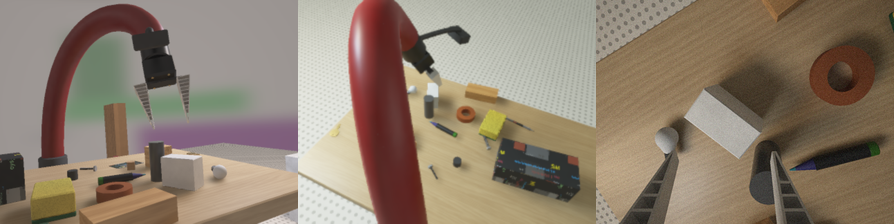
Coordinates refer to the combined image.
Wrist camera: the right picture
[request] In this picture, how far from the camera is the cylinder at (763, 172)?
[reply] about 18 centimetres
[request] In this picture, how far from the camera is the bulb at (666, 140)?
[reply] about 24 centimetres
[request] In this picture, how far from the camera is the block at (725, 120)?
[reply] about 20 centimetres
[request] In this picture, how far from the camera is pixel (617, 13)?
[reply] about 104 centimetres
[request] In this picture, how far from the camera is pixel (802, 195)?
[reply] about 27 centimetres
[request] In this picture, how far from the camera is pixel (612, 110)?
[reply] about 27 centimetres
